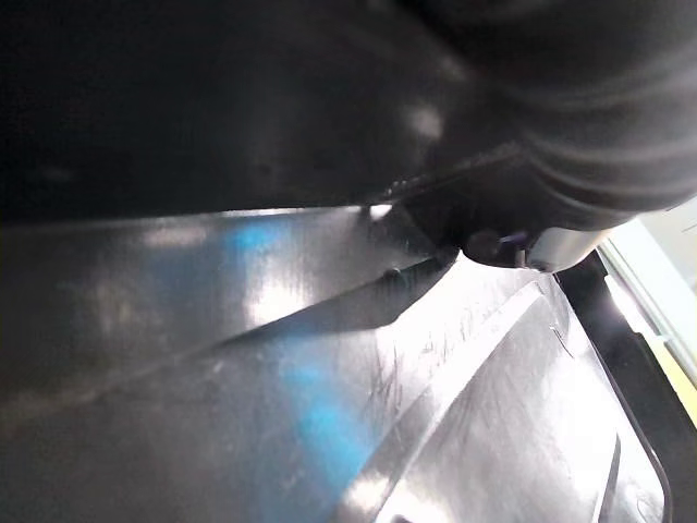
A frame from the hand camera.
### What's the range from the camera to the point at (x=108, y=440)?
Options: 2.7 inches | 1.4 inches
2.7 inches

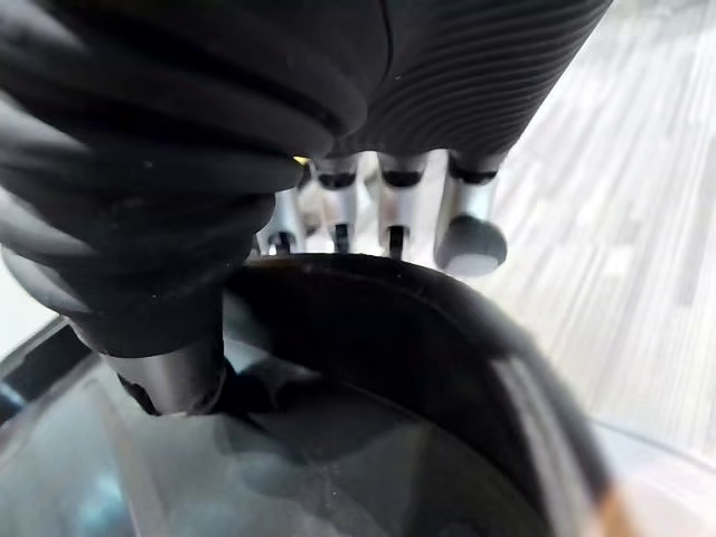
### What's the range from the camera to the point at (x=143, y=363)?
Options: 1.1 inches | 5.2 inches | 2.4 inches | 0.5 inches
2.4 inches

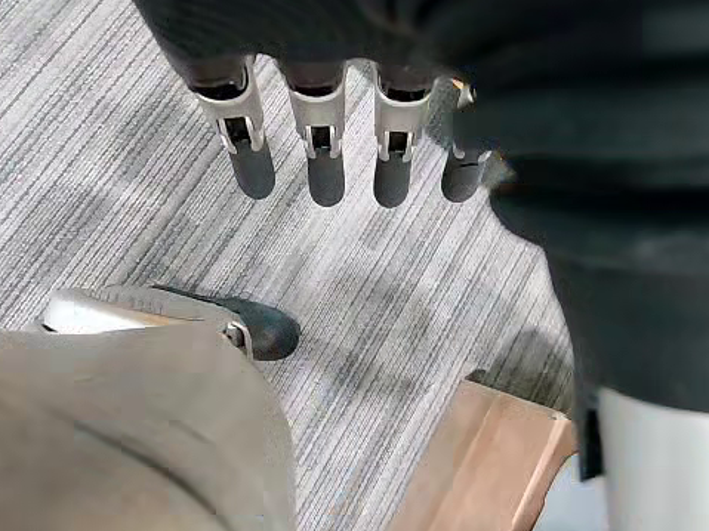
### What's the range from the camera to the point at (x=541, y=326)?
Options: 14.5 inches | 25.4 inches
25.4 inches

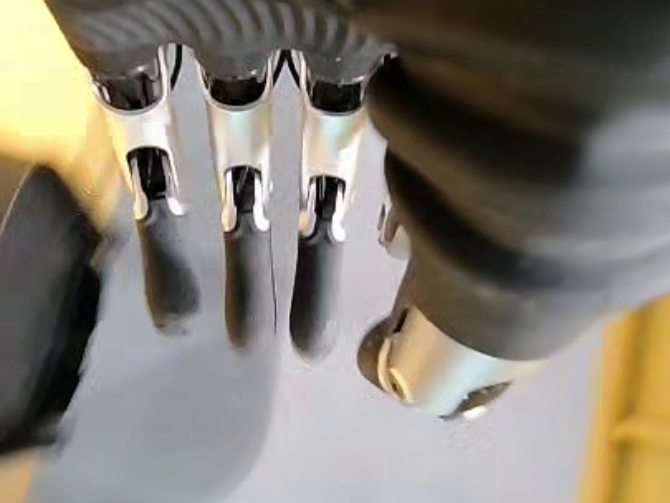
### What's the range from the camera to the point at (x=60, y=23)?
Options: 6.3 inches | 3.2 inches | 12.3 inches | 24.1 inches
3.2 inches

